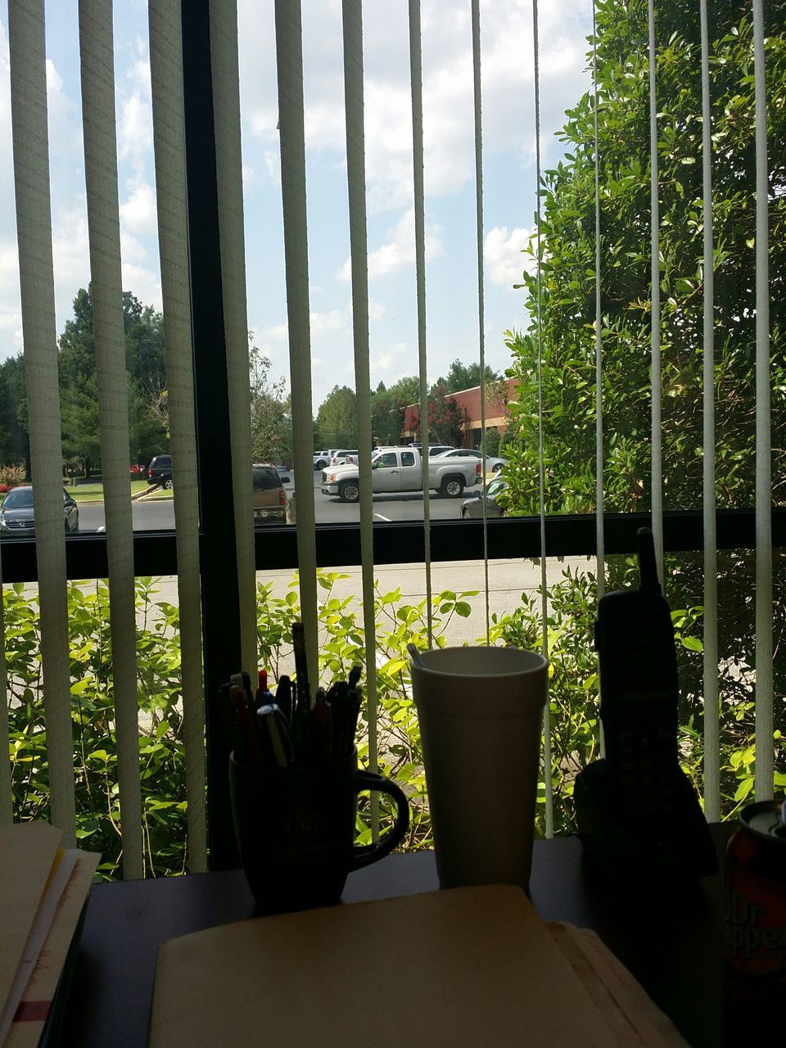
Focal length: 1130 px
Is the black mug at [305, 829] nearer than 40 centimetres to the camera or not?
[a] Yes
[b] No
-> [b] No
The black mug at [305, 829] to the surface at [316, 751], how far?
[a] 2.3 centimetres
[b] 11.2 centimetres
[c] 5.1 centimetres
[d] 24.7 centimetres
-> [c] 5.1 centimetres
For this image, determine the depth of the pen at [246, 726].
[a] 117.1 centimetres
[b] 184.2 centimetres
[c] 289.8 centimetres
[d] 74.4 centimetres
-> [d] 74.4 centimetres
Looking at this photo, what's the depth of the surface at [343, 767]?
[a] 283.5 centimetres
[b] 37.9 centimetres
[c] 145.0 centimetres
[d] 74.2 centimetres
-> [d] 74.2 centimetres
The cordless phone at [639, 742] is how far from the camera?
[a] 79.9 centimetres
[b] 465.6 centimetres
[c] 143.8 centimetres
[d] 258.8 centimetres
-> [a] 79.9 centimetres
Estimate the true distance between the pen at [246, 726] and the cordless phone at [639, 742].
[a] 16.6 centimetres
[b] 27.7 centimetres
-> [b] 27.7 centimetres
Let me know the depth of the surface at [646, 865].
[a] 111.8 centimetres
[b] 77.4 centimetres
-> [b] 77.4 centimetres
